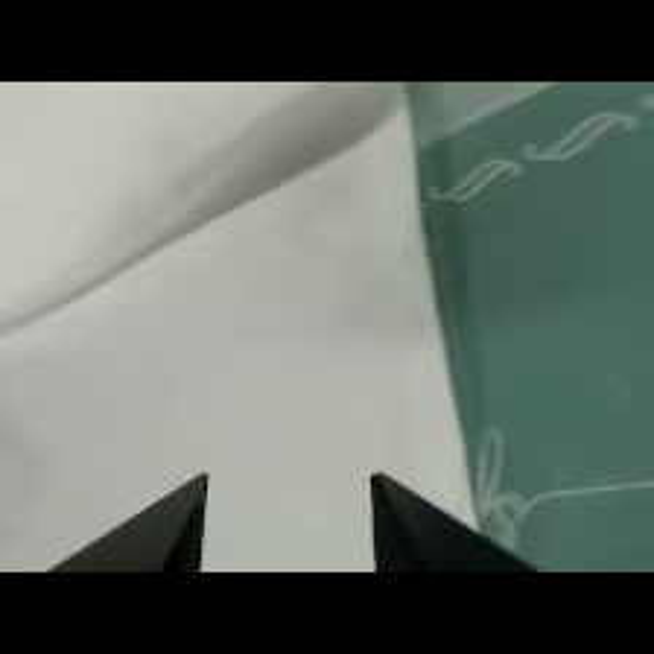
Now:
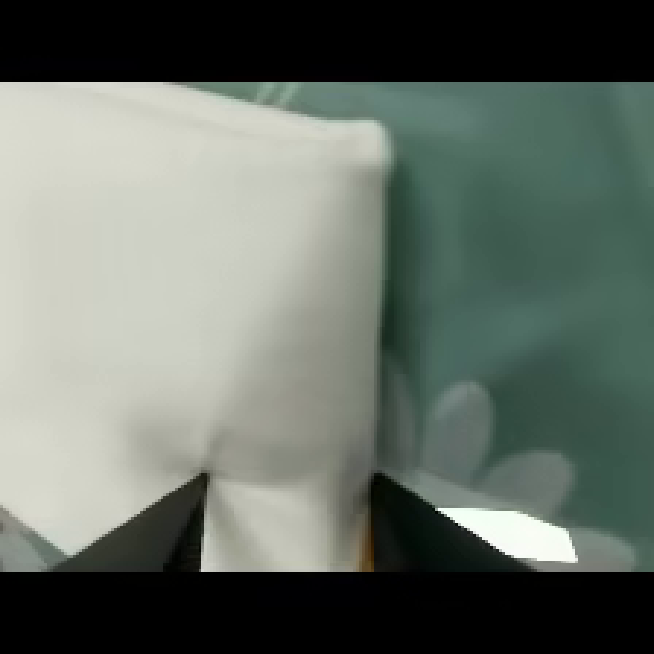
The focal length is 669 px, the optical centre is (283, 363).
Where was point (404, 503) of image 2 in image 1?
on the gripper
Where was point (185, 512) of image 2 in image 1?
on the gripper
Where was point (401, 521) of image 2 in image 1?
on the gripper
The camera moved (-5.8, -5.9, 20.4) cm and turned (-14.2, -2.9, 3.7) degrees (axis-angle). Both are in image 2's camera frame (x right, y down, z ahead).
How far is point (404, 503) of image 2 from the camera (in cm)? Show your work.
Match in image 1: it moves with the camera, so can't triangulate
Depth by eye ≈ 16.8 cm
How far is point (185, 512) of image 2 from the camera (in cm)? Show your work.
Match in image 1: it moves with the camera, so can't triangulate
Depth by eye ≈ 16.3 cm
